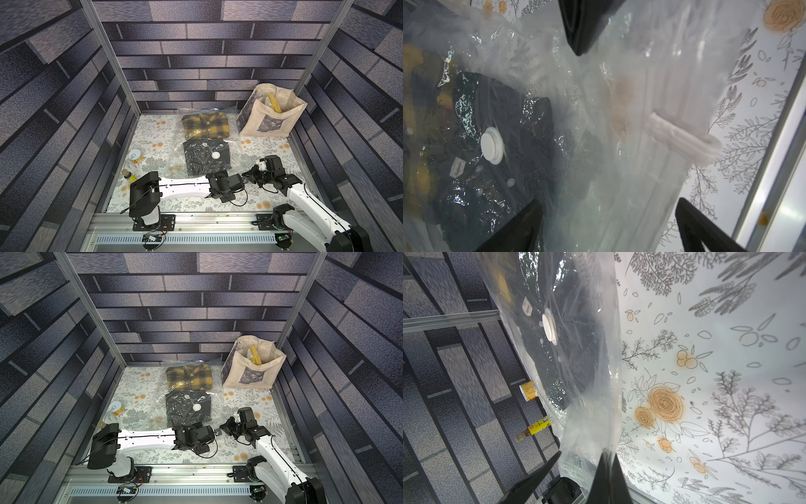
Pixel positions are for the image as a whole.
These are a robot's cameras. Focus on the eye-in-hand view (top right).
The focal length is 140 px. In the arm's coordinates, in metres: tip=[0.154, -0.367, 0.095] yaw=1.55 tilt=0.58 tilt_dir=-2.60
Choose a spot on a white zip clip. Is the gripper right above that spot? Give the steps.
White zip clip: at (684, 139)
Where the gripper would land: (627, 170)
Error right in the image ≈ 0.060 m
Error up in the image ≈ 0.036 m
Image right, in the arm's axes = (cos(yaw), sin(yaw)) = (cos(1.55), sin(1.55)) = (0.021, 1.000)
Image up, in the arm's axes = (-sin(yaw), cos(yaw)) = (-1.000, 0.021)
Move = error right × image right + error up × image up = 0.060 × (0.021, 1.000) + 0.036 × (-1.000, 0.021) = (-0.035, 0.061) m
Target = tip + move = (0.154, -0.367) + (-0.035, 0.061) = (0.119, -0.306) m
Length of the move = √((-0.035)² + 0.061²) = 0.070 m
Lined up (within 0.02 m)? 0.070 ≥ 0.02, so no
